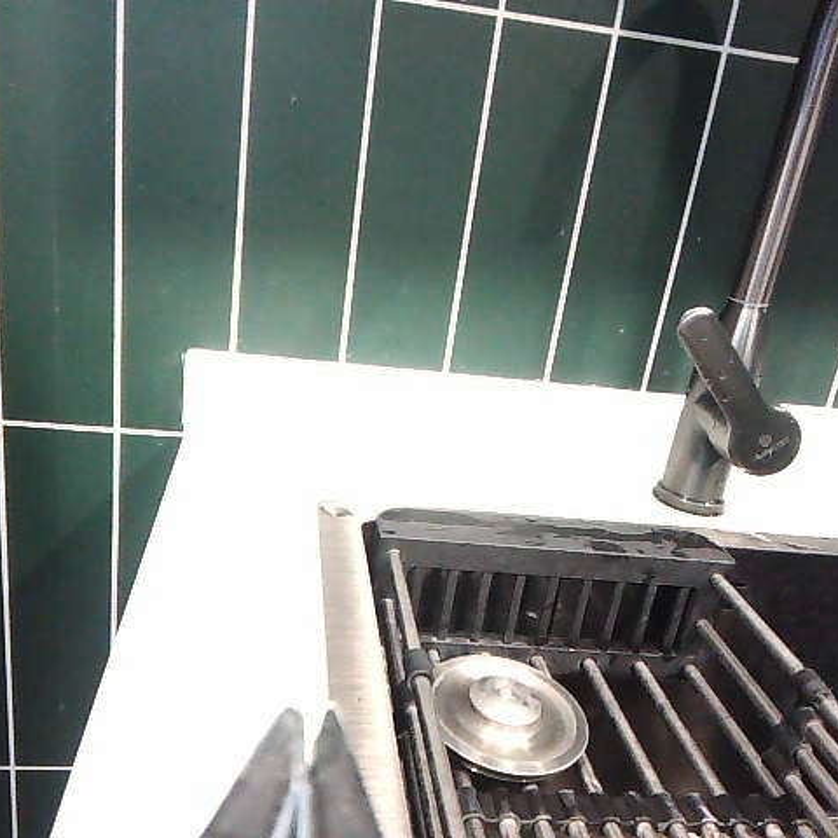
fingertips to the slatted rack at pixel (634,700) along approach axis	265mm
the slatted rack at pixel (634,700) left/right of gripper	right
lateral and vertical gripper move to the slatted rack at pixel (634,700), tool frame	152mm right, 290mm down
